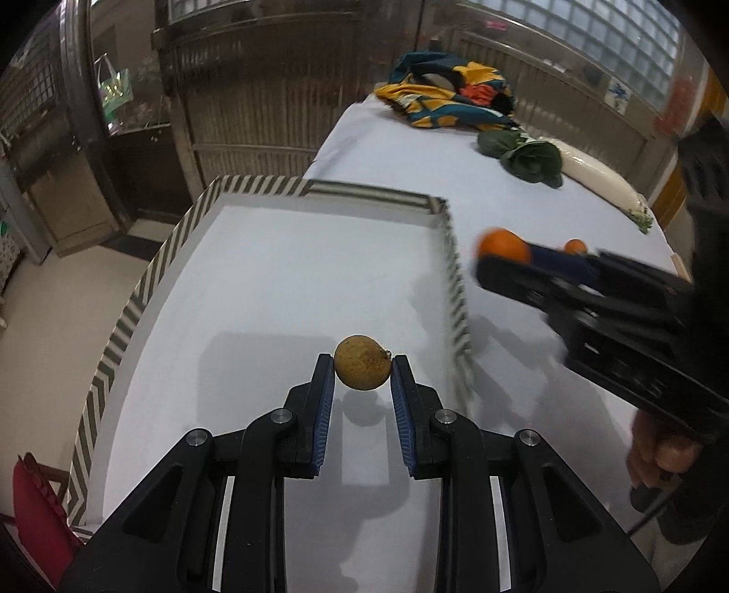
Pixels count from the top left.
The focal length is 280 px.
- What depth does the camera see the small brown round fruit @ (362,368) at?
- 0.114 metres
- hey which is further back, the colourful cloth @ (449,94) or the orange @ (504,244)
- The colourful cloth
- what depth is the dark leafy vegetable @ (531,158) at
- 0.370 metres
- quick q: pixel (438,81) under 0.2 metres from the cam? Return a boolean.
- False
